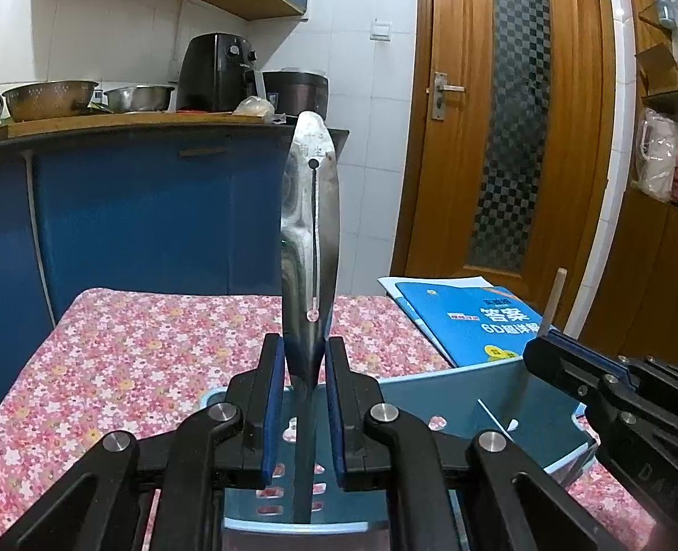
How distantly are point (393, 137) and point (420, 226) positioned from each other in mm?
389

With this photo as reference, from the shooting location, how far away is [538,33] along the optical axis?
960mm

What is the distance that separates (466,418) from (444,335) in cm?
20.3

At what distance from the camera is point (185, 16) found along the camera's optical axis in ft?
3.14

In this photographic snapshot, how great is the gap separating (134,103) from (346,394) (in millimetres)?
953

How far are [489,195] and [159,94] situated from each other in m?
1.19

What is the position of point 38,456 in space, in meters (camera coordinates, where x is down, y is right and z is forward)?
(0.127, -0.195, 0.144)

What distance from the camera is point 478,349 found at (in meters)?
0.33

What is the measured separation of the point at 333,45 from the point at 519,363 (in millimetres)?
1517

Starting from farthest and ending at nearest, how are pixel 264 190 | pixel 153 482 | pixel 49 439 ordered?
pixel 264 190
pixel 49 439
pixel 153 482

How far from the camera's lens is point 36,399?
0.611ft

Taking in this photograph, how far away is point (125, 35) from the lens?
29.85 inches

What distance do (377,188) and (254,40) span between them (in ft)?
3.02

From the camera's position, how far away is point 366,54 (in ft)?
4.10

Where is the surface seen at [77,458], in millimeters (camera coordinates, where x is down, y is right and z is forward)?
(125, -168, 159)

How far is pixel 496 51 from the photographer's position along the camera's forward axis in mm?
1031

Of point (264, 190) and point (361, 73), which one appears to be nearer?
point (264, 190)

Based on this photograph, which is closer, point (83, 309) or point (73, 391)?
point (73, 391)

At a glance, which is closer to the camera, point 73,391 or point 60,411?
point 60,411

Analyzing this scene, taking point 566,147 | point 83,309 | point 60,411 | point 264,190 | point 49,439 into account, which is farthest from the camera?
point 566,147

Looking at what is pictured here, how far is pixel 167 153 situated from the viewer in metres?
0.55

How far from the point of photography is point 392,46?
120.5 centimetres

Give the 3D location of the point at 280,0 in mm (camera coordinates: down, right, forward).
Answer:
(-1081, -206, 1057)
